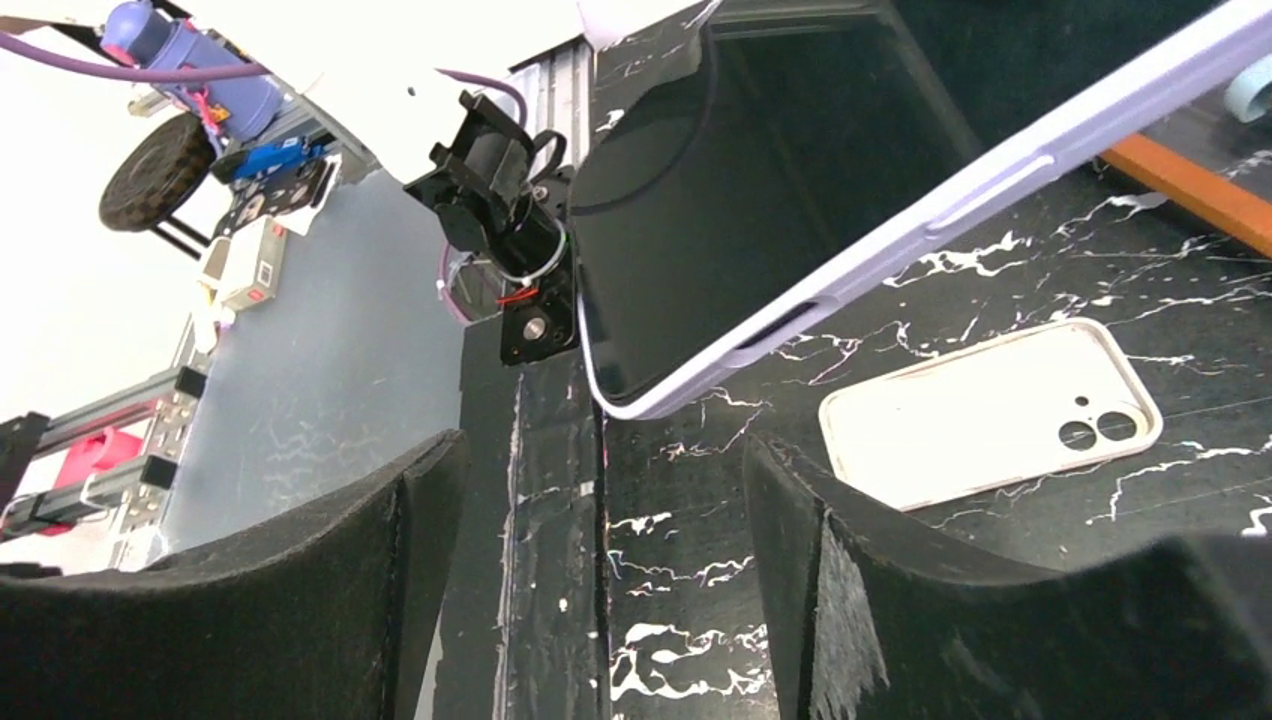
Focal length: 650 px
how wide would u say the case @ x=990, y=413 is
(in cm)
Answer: 7.9 cm
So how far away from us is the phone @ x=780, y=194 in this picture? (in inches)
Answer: 4.6 in
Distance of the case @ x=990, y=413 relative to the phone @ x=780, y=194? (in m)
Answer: 0.283 m
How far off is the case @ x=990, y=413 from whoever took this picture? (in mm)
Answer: 342 mm
